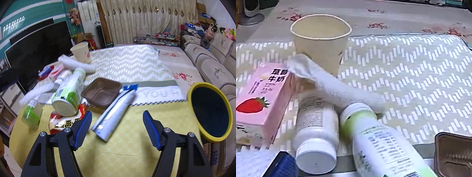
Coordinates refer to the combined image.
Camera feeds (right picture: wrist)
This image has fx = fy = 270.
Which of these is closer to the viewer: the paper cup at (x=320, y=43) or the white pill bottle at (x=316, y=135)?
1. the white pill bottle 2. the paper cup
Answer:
1.
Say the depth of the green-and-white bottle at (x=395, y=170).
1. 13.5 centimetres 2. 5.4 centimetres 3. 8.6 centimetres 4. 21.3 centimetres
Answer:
4.
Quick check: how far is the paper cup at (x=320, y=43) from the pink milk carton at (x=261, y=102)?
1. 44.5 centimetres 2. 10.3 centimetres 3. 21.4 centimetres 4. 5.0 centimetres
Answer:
2.
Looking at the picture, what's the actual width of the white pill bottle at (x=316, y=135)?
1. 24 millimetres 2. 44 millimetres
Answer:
2.
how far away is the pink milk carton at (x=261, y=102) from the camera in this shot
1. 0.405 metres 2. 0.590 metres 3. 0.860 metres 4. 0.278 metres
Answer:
4.
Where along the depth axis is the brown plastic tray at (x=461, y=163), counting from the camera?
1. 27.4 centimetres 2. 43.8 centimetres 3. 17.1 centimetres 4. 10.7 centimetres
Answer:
1.
